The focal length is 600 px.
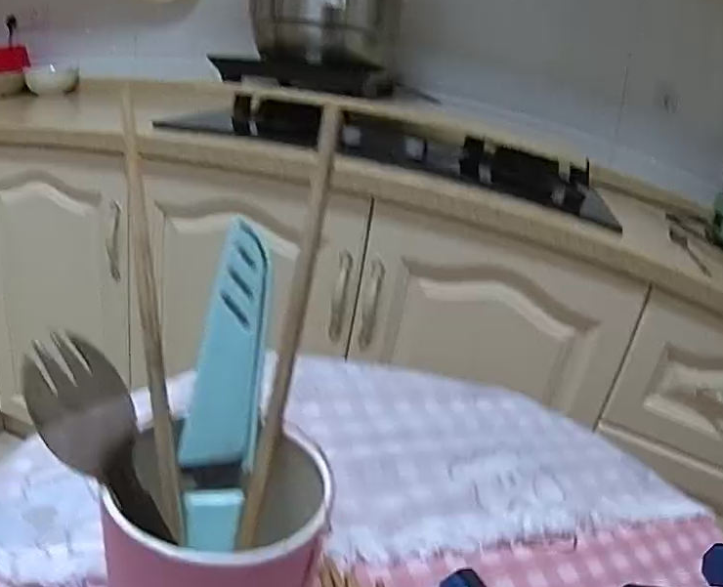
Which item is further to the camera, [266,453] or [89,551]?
[89,551]

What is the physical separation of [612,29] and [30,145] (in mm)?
1195

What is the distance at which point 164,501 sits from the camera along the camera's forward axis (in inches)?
7.91

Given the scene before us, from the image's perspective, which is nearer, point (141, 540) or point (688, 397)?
point (141, 540)

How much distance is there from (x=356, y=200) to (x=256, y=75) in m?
0.310

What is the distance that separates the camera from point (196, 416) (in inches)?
8.50

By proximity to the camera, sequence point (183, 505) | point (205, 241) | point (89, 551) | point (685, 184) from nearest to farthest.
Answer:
point (183, 505) → point (89, 551) → point (205, 241) → point (685, 184)

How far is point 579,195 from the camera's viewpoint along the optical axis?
1001 mm

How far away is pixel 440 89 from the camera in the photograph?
130.5cm

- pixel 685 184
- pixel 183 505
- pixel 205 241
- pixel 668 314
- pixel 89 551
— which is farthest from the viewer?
pixel 685 184

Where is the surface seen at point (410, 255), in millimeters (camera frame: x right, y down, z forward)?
(70, -54, 849)

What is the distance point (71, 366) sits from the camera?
0.172 meters

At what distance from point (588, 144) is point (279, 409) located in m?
1.230

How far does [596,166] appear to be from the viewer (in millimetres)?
1253

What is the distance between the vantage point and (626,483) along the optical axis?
0.410m

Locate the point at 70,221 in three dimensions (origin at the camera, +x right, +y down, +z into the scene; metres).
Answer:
(-0.507, -0.146, 0.985)

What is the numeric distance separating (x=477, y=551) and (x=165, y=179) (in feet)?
2.530

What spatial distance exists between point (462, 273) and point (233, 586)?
2.333 feet

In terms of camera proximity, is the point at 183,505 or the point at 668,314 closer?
the point at 183,505

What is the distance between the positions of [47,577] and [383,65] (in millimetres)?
1026

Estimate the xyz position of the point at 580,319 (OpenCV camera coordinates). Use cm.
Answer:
(31.0, 2.4, 80.9)

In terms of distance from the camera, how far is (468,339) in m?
0.865

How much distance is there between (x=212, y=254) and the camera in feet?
3.069
